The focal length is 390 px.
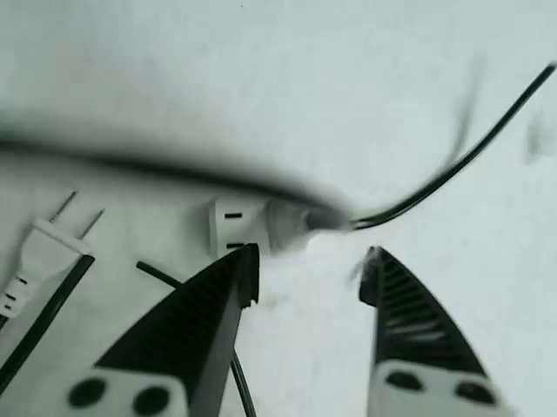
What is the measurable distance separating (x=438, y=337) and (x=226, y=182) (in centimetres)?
11.5

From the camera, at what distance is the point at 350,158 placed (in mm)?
187

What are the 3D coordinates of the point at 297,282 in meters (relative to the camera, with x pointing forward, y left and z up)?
(0.178, -0.005, -0.034)

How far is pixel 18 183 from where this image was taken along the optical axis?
0.538ft

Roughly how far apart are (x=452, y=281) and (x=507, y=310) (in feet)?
0.104

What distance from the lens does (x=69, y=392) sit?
72 mm

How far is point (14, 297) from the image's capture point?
15.4 cm

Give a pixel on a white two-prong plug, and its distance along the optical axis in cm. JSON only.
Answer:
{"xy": [43, 248], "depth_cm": 15.3}

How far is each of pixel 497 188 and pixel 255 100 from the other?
0.419 ft

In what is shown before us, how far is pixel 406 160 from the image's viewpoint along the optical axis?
192mm

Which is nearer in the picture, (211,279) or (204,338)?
(204,338)

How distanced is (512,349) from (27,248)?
0.219 m

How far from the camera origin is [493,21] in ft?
0.677

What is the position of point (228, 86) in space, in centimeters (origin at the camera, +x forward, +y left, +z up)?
(18.1, 2.7, 5.7)

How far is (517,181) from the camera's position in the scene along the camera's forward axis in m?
0.200

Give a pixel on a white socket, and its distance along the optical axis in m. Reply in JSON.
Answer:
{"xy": [231, 228], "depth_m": 0.161}

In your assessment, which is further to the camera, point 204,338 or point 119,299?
point 119,299

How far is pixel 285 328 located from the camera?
0.576ft
